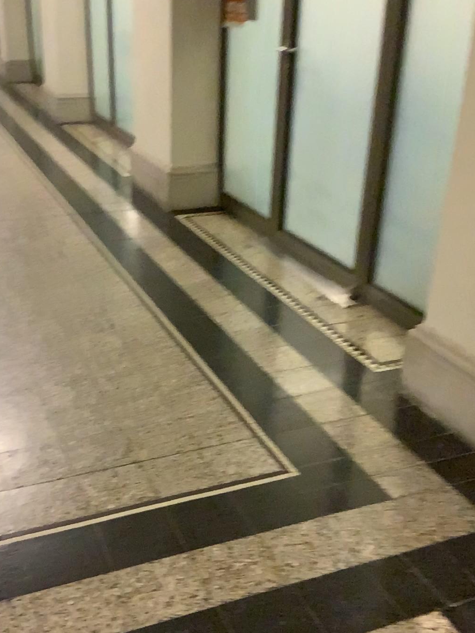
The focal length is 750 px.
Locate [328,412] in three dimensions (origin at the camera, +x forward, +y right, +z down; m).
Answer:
(2.61, 0.32, 0.34)

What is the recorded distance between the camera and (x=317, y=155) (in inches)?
154

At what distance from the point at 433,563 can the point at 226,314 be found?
1685 millimetres

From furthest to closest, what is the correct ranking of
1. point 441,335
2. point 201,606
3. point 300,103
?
point 300,103
point 441,335
point 201,606

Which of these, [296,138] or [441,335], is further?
[296,138]

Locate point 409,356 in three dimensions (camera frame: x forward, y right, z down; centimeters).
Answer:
(266, 61, 14)

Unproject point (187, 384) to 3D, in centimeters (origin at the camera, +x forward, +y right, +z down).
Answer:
(276, -19, 25)

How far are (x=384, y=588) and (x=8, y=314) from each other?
2.13 metres

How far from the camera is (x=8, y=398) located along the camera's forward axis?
2.61 metres

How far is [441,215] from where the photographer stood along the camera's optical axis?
248 centimetres

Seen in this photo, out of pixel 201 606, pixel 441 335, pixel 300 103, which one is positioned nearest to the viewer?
pixel 201 606

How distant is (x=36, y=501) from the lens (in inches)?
82.4

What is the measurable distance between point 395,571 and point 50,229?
3.20m

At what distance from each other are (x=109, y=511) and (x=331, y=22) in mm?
2607

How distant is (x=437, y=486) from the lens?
2238 millimetres

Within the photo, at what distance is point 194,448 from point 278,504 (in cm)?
37

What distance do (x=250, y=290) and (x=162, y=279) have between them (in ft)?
1.48

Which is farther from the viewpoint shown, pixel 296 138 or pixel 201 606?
pixel 296 138

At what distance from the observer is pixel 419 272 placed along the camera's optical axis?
3.18 m

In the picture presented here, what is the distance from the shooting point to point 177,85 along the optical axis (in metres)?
4.75

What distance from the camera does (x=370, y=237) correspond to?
352 centimetres

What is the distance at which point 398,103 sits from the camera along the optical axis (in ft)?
10.7
